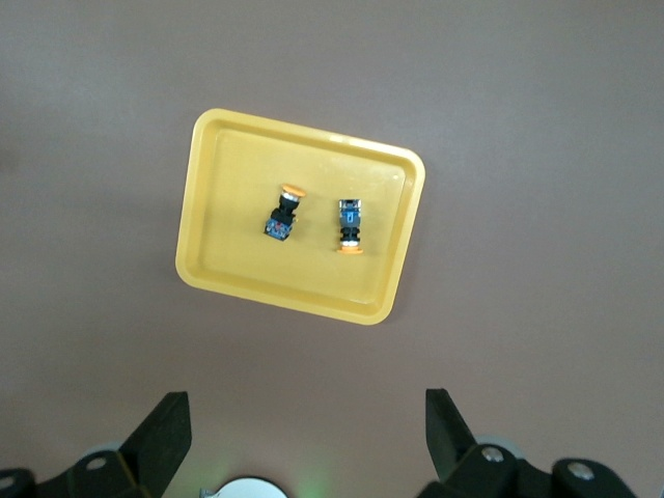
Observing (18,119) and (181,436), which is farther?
(18,119)

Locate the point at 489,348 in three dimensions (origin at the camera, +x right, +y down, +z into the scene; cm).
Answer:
(24.2, 15.2, 62.5)

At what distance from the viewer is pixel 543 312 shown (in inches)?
23.97

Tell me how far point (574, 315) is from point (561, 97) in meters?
0.321

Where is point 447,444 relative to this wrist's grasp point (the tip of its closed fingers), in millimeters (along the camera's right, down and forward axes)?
(44, -2, -46)

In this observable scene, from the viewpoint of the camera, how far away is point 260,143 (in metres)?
0.586

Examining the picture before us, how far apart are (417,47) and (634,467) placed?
74.1cm

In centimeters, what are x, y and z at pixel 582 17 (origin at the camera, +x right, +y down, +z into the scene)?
(33.1, -31.2, 53.0)

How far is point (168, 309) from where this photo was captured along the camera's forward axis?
0.645 metres

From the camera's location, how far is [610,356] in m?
0.615

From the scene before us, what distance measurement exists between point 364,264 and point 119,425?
1.679 ft

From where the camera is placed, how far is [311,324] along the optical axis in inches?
24.98

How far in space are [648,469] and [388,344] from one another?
0.471 m

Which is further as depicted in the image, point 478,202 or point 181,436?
point 478,202

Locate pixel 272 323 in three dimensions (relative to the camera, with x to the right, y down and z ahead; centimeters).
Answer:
(-9.9, 11.5, 63.8)

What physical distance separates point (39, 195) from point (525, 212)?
74.0cm

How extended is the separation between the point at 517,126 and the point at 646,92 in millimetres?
175

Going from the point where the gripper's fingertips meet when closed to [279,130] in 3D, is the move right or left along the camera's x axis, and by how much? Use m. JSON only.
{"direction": "left", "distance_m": 0.066}

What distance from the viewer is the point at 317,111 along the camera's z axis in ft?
1.882

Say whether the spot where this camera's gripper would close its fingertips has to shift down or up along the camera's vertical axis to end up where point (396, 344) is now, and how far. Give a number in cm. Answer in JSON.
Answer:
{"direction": "down", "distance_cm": 8.9}

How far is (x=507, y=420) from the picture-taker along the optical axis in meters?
0.646

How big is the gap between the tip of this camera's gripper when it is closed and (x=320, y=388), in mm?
518

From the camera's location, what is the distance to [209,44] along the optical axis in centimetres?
56.5

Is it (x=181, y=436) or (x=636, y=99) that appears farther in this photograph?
(x=636, y=99)

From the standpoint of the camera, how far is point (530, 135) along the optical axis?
562 mm

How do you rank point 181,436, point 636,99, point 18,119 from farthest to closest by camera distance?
point 18,119, point 636,99, point 181,436

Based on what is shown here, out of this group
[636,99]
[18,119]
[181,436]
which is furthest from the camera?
[18,119]
